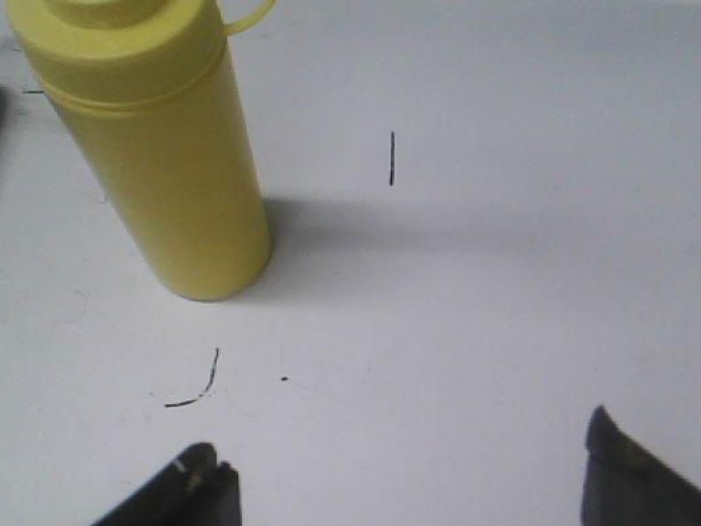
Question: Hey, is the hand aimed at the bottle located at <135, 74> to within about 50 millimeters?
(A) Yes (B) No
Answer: B

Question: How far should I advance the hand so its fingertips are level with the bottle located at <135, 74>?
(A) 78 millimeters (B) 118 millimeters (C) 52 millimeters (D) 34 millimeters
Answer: B

